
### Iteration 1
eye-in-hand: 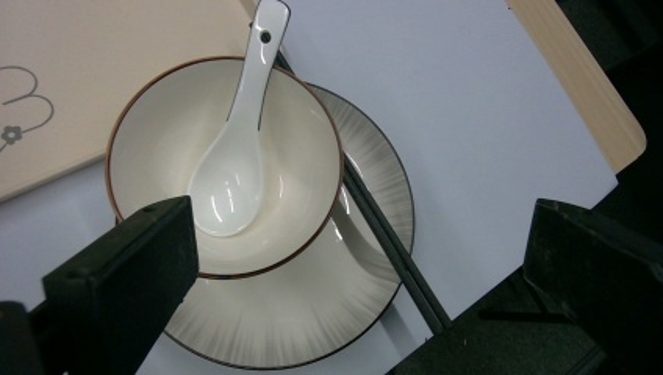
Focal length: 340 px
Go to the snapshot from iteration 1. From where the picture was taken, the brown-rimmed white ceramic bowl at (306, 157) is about 21.2 centimeters away.

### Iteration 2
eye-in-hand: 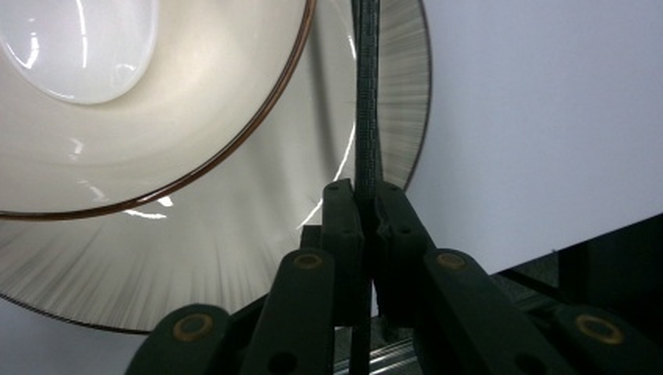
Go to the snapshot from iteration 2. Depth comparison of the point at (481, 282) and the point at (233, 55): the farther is the point at (233, 55).
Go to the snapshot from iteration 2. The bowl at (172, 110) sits 12.0 centimeters from the camera.

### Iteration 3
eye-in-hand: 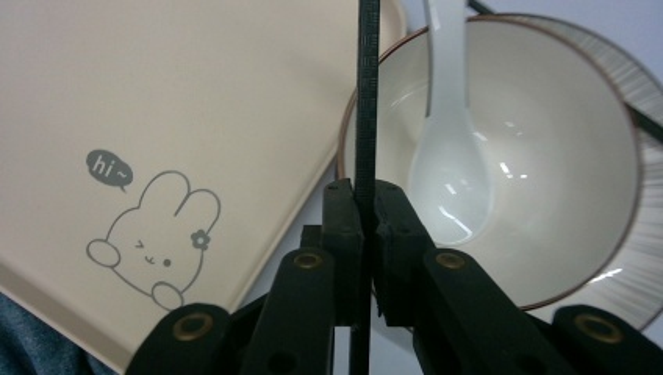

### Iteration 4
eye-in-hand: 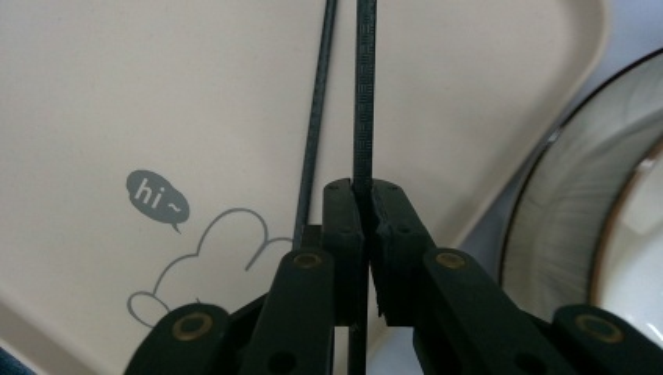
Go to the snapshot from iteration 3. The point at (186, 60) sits 21.1 centimeters from the camera.
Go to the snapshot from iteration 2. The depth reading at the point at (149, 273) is 13.7 centimeters.
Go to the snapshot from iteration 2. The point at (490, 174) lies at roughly 18.0 centimeters from the camera.
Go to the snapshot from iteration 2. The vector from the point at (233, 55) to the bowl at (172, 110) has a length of 2.9 centimeters.
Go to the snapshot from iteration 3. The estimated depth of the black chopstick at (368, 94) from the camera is 8.5 centimeters.
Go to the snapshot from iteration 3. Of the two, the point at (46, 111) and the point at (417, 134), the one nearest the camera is the point at (417, 134).
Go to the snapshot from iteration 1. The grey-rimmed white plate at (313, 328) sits 21.5 centimeters from the camera.
